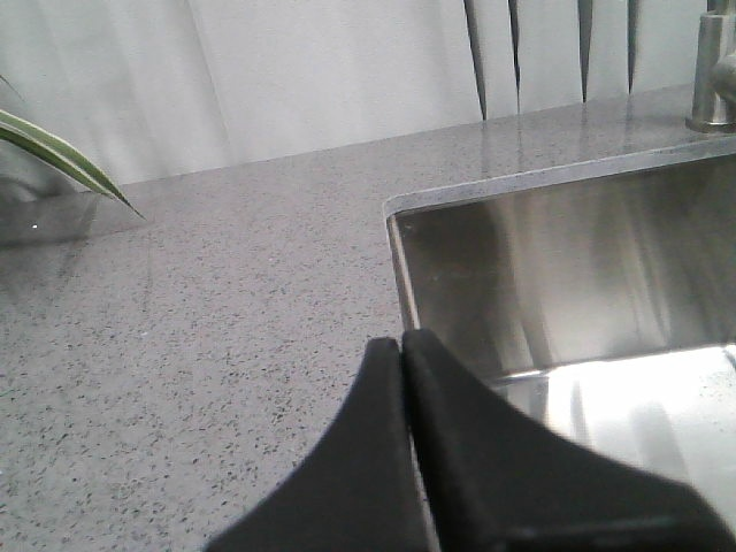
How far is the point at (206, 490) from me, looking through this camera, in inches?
roughly 9 inches
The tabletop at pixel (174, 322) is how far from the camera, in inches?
roughly 14 inches
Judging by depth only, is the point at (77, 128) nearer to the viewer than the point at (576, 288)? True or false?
false
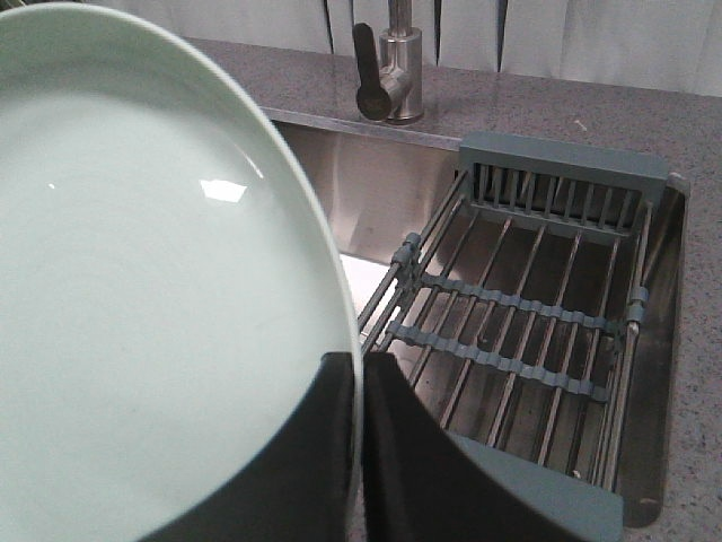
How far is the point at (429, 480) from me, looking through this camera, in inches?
roughly 3 inches
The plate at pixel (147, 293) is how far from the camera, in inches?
roughly 6 inches
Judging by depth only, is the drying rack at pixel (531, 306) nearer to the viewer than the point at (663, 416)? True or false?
false
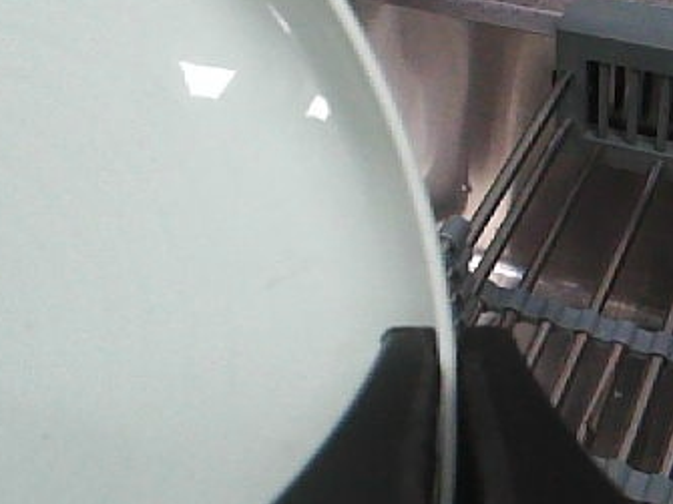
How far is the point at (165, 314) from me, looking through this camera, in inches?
roughly 6 inches
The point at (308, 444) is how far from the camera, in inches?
roughly 6 inches
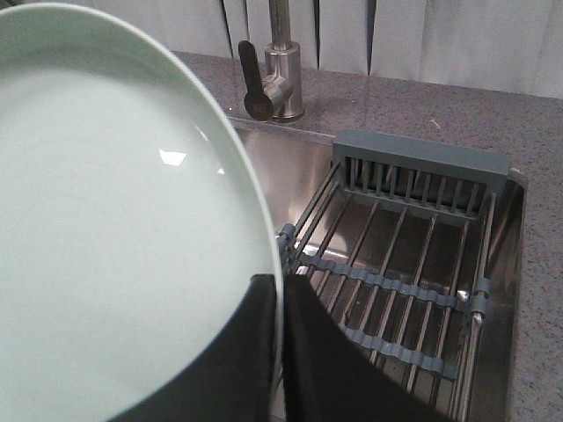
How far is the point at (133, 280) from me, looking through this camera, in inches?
roughly 6 inches
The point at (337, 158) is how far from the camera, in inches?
roughly 20 inches
